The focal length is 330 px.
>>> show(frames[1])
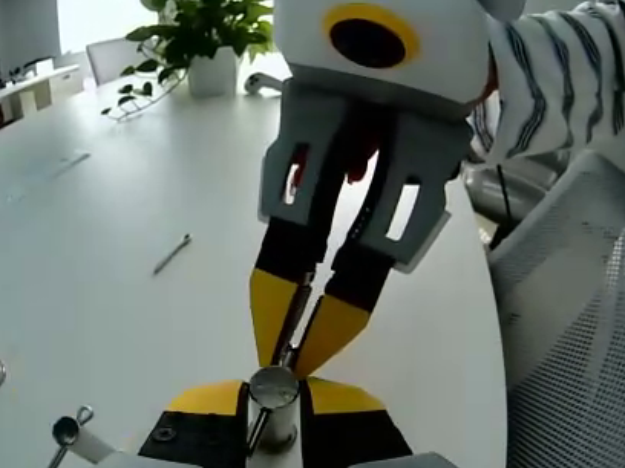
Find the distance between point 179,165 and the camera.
~0.400 meters
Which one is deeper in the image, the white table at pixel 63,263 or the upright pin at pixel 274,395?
the white table
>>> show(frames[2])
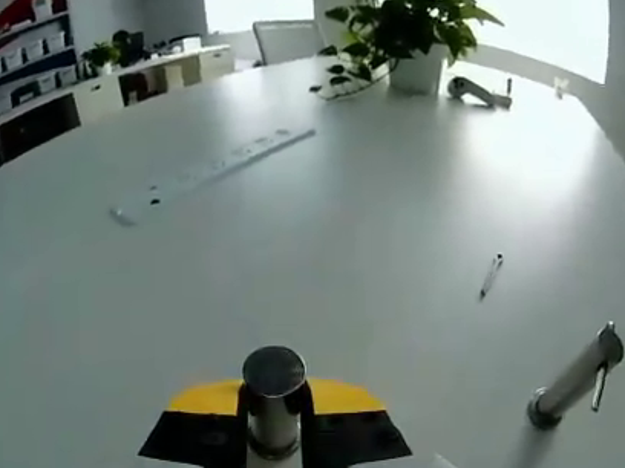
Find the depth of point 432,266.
~0.233 meters
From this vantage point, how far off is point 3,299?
~0.189 meters
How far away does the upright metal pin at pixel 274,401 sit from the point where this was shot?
~0.093 meters
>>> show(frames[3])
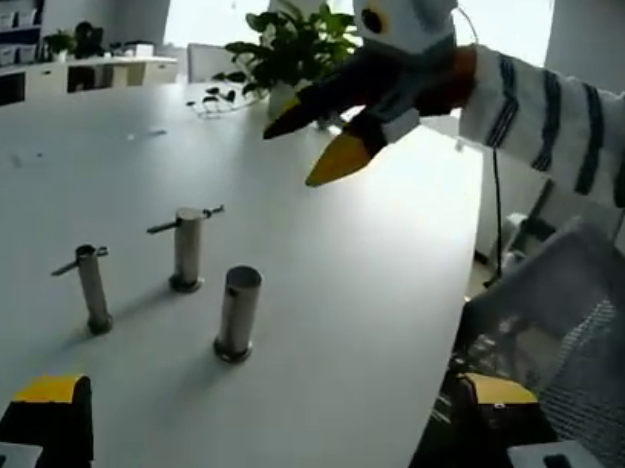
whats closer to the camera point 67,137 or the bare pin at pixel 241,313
the bare pin at pixel 241,313
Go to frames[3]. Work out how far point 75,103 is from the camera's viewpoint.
~0.660 meters
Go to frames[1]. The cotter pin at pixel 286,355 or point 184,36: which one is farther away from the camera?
point 184,36
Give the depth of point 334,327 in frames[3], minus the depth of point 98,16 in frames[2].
-3.016 meters
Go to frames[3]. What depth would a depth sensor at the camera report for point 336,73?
~0.263 meters
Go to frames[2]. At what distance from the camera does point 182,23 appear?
~3.599 meters
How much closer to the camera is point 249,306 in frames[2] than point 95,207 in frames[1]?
0.102 meters
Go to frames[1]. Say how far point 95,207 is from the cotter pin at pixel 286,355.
~0.302 meters
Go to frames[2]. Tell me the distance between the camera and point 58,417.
~0.124 meters
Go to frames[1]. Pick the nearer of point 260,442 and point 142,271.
point 260,442
